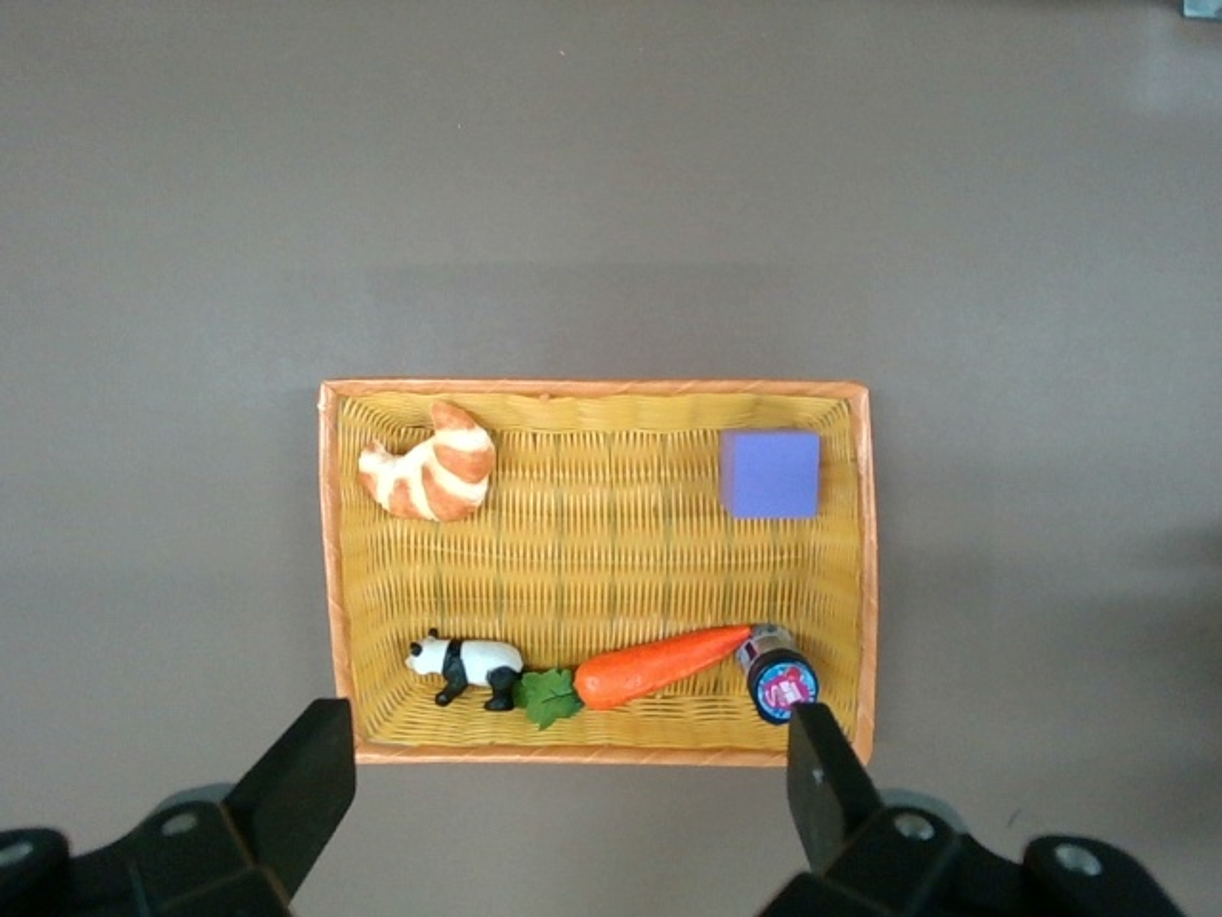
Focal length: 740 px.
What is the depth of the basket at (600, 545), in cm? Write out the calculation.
Physical size ~ 39.9 cm
Edges: (326, 571), (874, 573)
Size in pixels = sqrt((874 - 326)**2 + (573 - 571)**2) = 548 px
Distance = focal length * physical size / size in pixels = 740 * 39.9 / 548 = 53.9 cm
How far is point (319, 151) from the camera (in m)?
0.581
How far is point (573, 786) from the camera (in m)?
0.617
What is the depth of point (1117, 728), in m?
0.613
